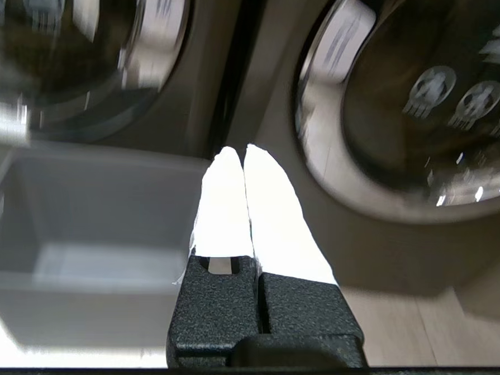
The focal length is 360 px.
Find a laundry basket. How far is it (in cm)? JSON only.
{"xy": [76, 241], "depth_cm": 83.2}
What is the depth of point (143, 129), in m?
0.640
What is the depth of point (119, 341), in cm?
65.4
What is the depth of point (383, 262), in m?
0.829
